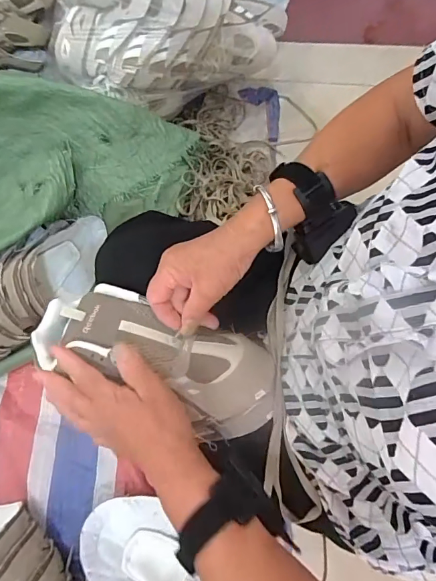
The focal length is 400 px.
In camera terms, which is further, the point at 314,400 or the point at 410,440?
the point at 314,400

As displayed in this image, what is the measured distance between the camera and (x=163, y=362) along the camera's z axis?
0.396 metres

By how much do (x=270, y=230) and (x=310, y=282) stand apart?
0.077 m

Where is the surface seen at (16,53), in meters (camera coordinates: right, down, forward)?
(-0.429, -0.504, 0.808)

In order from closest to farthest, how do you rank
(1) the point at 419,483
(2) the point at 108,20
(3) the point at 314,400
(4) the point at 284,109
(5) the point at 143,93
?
(1) the point at 419,483 < (3) the point at 314,400 < (2) the point at 108,20 < (5) the point at 143,93 < (4) the point at 284,109

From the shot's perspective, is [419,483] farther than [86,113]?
No

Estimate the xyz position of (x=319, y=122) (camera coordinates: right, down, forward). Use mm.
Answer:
(274, -460, 1075)

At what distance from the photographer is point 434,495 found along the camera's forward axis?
221mm

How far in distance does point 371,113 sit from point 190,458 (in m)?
0.338

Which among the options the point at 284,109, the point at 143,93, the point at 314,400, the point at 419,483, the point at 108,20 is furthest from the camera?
the point at 284,109

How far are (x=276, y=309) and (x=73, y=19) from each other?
71.4cm

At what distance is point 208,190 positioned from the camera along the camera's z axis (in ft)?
2.763

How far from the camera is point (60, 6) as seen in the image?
75.0 centimetres

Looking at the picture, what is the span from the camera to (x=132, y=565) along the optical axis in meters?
0.668

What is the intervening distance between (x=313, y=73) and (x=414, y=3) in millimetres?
416

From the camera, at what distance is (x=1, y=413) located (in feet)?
2.513

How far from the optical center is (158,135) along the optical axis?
828mm

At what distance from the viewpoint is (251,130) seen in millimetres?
975

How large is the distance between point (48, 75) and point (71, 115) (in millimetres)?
123

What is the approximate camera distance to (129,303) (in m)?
0.426

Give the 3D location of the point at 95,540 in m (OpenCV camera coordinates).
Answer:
(-0.197, 0.398, 0.676)

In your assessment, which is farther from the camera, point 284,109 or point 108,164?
point 284,109

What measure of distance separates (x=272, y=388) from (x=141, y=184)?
56.6 cm
